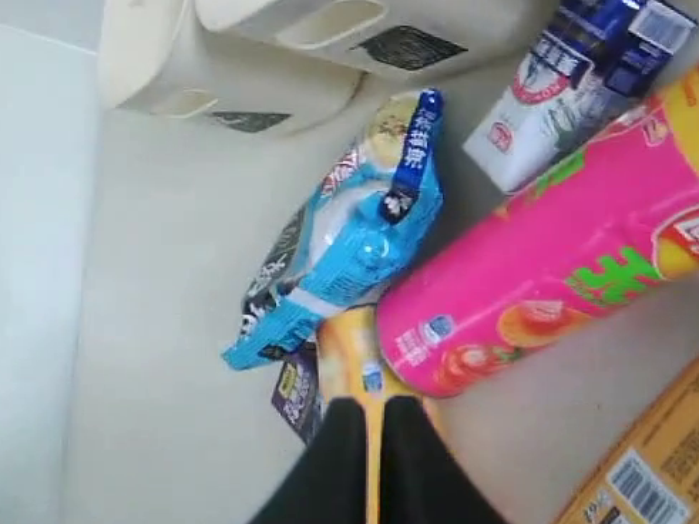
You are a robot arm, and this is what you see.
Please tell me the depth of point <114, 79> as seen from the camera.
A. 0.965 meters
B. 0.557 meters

B

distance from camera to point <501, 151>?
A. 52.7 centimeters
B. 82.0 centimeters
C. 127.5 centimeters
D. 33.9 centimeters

D

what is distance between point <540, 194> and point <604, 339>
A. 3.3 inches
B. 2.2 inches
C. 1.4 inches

A

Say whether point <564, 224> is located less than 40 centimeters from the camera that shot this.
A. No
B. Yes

B

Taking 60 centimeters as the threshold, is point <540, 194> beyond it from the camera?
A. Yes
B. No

B

